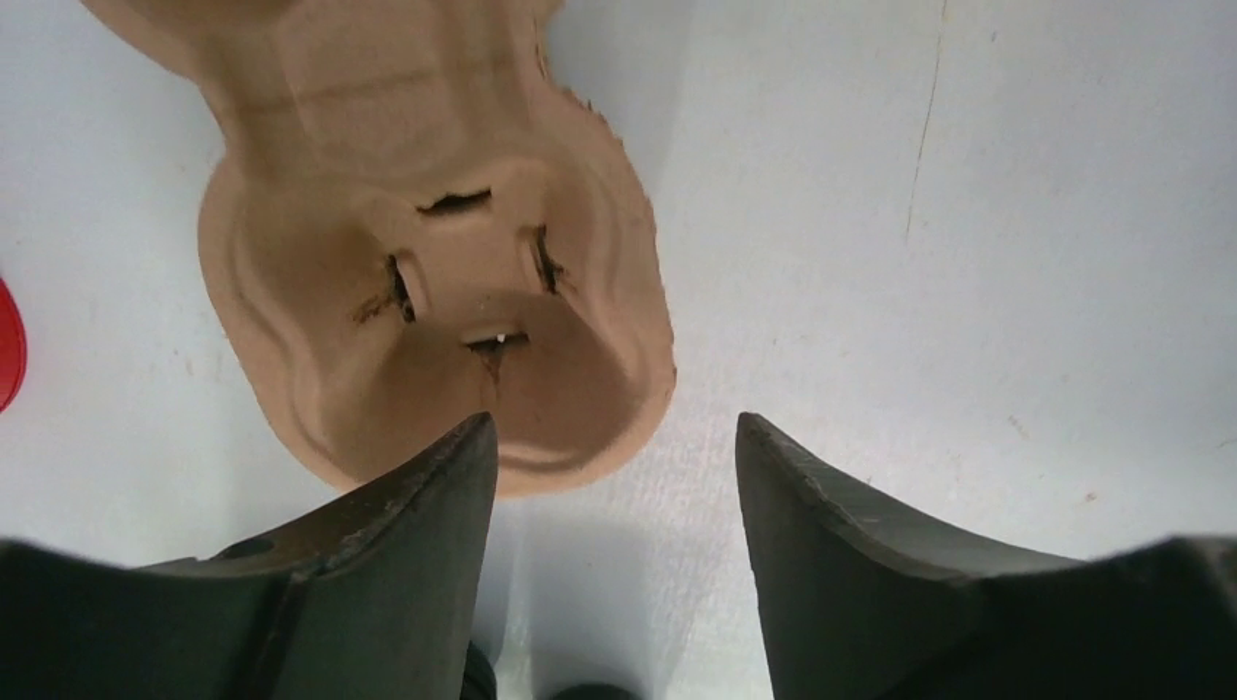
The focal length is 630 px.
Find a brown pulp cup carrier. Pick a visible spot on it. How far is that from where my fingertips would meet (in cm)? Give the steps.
Where the fingertips would meet: pixel (615, 427), depth ≈ 14.9 cm
Brown pulp cup carrier: pixel (426, 247), depth ≈ 16.3 cm
Ahead = object depth - fingertip depth = 16.3 - 14.9 = 1.4 cm
Right of the fingertips ≈ -4.9 cm
Down from the fingertips ≈ -4.5 cm
Total distance = √(ahead² + right² + down²) = √(1.4² + (-4.9)² + (-4.5)²) = 6.8 cm
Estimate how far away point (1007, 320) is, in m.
0.244
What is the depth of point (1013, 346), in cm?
24.9
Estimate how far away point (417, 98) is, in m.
0.131
